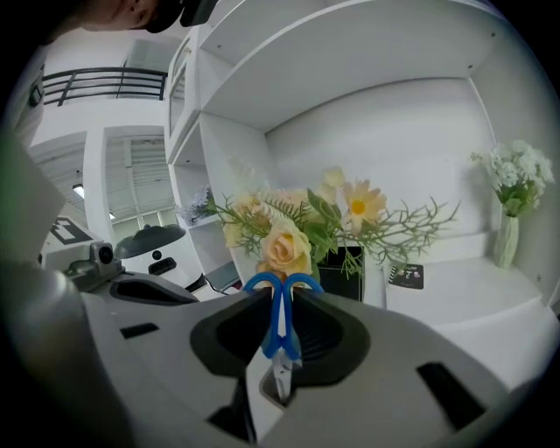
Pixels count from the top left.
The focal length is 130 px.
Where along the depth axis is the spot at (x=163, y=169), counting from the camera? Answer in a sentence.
The spot at (x=163, y=169) lies at roughly 2.561 metres from the camera.
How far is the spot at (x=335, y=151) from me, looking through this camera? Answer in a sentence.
The spot at (x=335, y=151) is at a depth of 0.328 metres.
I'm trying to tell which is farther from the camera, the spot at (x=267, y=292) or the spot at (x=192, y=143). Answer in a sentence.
Ranking the spot at (x=267, y=292) and the spot at (x=192, y=143) by depth, the farther comes out as the spot at (x=192, y=143).
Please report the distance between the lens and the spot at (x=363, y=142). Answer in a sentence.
The z-distance from the camera to the spot at (x=363, y=142) is 0.280 metres.
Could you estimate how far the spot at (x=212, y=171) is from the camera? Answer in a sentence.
The estimated depth of the spot at (x=212, y=171) from the camera is 0.256 metres.
